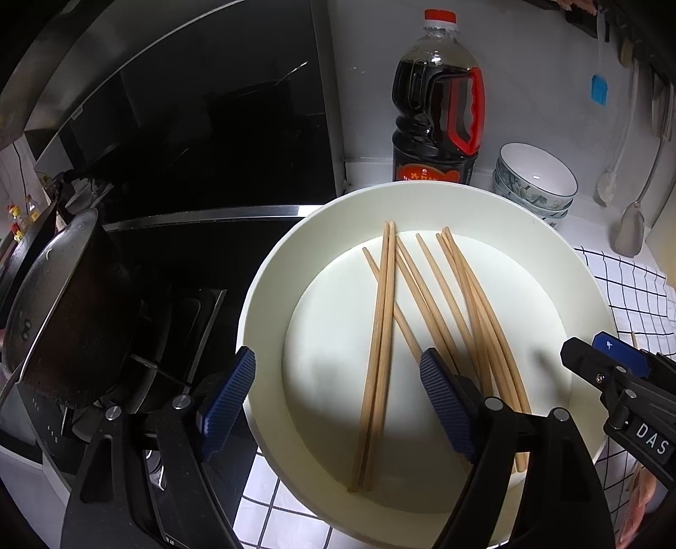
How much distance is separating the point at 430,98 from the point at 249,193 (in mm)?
262

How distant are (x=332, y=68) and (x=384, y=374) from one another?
12.97 inches

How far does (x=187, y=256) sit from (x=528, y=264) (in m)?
0.43

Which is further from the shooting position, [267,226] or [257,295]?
[267,226]

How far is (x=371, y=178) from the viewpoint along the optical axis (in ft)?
1.18

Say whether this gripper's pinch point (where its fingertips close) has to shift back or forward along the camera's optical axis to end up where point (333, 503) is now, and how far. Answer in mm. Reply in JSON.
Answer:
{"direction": "back", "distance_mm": 28}

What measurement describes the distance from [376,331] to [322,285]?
70 millimetres

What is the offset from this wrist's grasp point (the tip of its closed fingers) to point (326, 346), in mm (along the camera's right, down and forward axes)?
(-9, 16, 69)

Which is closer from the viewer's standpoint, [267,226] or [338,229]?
[338,229]

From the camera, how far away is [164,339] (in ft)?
0.62

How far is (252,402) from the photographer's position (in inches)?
4.91

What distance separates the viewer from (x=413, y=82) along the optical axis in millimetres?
180

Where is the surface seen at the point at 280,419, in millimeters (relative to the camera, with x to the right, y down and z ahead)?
(-38, 90, 149)

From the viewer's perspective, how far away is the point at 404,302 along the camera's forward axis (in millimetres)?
217

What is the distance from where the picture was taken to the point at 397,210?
247mm

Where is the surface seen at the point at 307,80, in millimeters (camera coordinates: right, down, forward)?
(-32, -206, 205)

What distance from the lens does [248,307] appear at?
6.28 inches

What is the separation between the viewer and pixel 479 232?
9.58 inches

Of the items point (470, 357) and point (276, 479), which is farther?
point (470, 357)

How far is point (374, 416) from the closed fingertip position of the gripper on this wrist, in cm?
6.7

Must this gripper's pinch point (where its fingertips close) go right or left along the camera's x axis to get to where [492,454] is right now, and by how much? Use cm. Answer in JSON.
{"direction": "right", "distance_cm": 4.1}

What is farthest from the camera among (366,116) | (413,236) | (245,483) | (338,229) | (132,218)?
(132,218)

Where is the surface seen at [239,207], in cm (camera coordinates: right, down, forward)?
(-14.7, -11.3, 35.7)

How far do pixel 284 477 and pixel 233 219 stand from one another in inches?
13.76

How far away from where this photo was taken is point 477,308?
0.20 m

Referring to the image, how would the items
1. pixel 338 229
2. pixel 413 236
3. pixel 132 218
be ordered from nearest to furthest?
pixel 338 229 < pixel 413 236 < pixel 132 218

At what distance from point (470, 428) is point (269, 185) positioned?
1.112ft
